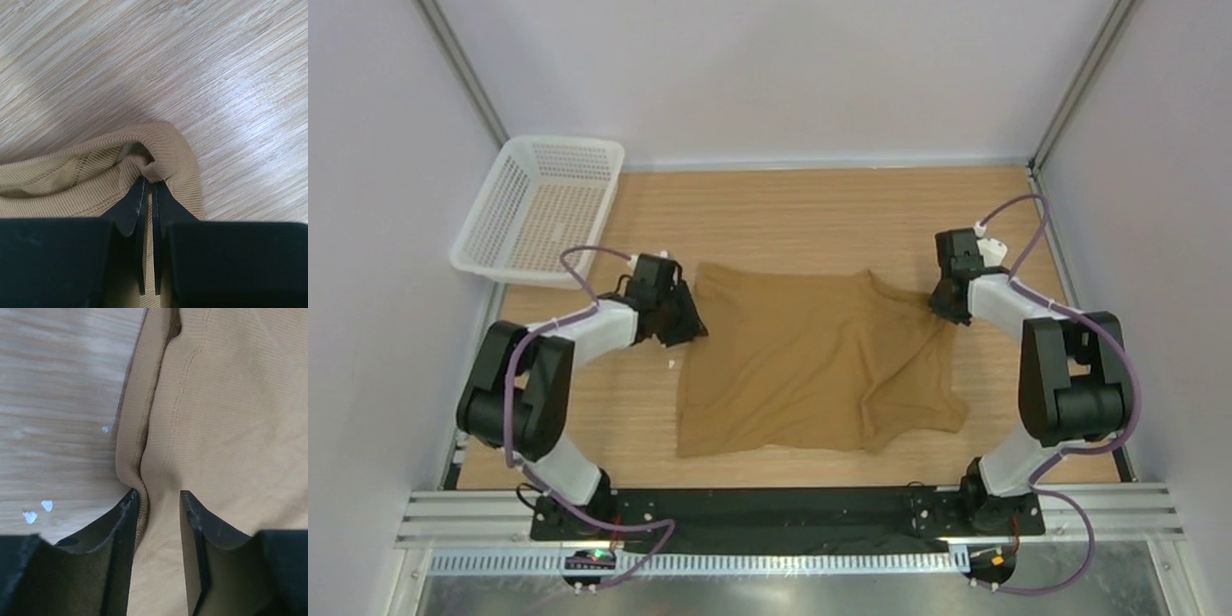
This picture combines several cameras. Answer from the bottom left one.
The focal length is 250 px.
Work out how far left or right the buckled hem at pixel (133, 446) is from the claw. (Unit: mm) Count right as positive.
-14

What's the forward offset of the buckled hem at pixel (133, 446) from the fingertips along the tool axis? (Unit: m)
0.014

